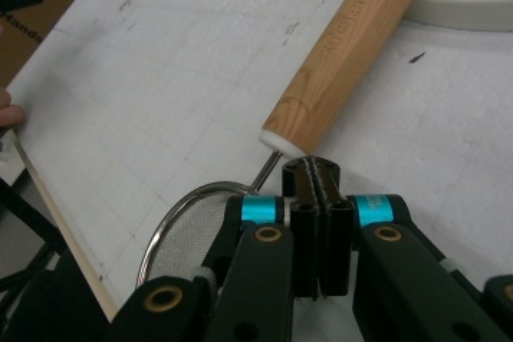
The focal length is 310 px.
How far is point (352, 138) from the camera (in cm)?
11.9
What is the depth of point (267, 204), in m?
0.082
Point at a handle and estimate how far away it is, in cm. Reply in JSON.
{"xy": [361, 26], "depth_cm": 11.2}
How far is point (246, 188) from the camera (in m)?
0.121
